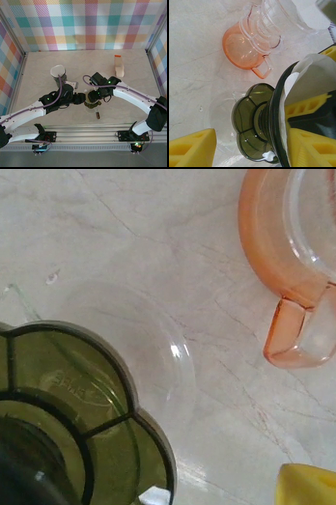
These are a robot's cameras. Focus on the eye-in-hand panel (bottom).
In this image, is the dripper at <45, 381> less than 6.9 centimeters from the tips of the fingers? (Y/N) Y
